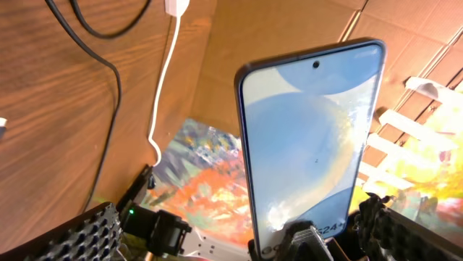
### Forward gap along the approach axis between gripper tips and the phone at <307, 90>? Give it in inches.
1.6 in

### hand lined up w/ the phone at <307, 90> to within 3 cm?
no

